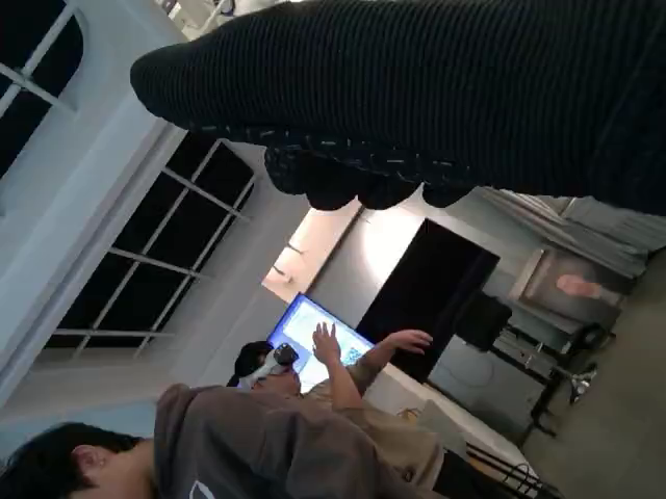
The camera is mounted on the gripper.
- viewer distance to the point at 270,476: 49.0 cm
